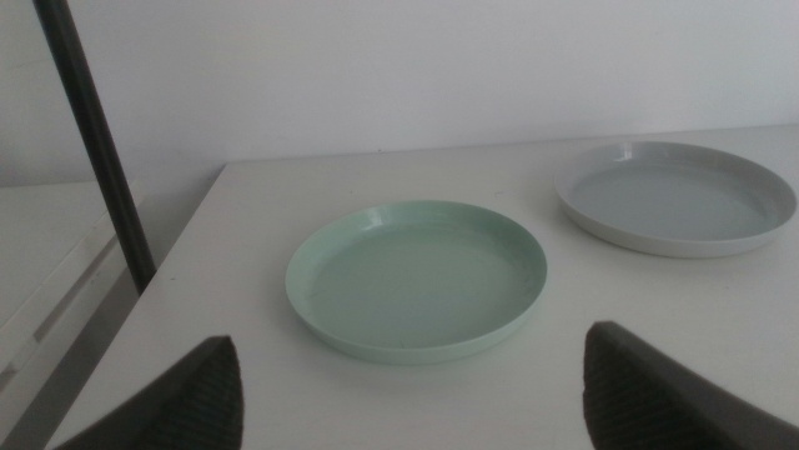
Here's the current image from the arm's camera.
Question: Project the fingertip-to-green bowl at (418,278) vector onto the approach axis: how long is it?
[A] 11.5 inches
[B] 6.2 inches
Answer: A

Question: Project the fingertip-to-dark post at (96,143) vector onto the approach axis: how long is it?
[A] 12.7 inches
[B] 24.3 inches
Answer: A

Question: how far sideways is the dark post at (96,143) from the tool tip
[A] 9.1 inches to the right
[B] 9.1 inches to the left
Answer: B

Question: The green bowl at (418,278): left or right of the hand?
[A] left
[B] right
Answer: B

